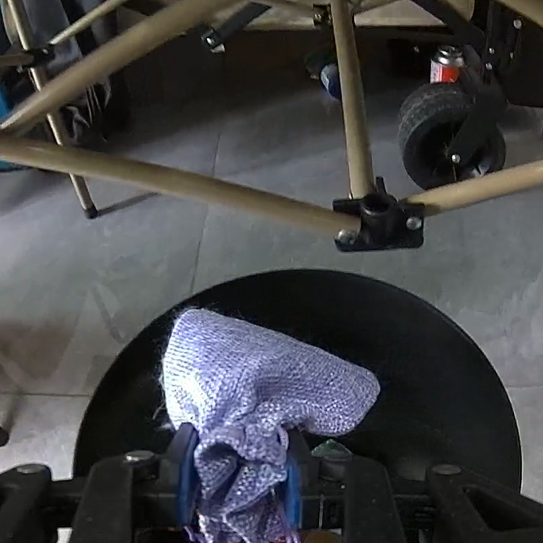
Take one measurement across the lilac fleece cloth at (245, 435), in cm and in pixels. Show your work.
Actual size ≈ 6.2 cm
Edge pixels: (205, 537), (285, 336)
Size in pixels = √((285 − 205)² + (537 − 336)²) = 216 px
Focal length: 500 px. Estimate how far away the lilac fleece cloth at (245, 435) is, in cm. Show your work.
Distance = focal length × actual size ÷ size in pixels = 500 × 6.2 ÷ 216 = 14.4 cm
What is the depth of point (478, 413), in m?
0.244
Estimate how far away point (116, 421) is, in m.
0.263
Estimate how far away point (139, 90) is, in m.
1.148
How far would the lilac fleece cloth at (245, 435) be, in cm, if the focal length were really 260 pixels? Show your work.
Distance = focal length × actual size ÷ size in pixels = 260 × 6.2 ÷ 216 = 7.5 cm
